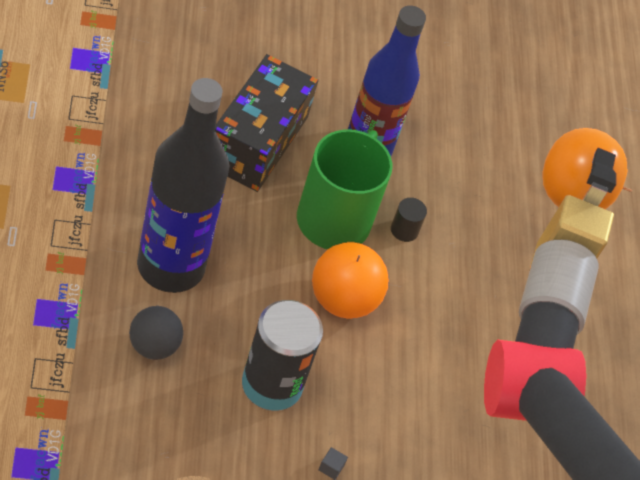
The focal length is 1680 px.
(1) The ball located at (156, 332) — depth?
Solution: 1.73 m
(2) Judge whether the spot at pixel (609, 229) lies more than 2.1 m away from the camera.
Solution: no
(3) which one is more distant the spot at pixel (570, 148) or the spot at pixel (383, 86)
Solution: the spot at pixel (383, 86)
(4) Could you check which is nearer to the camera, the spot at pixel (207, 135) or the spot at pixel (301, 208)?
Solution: the spot at pixel (207, 135)
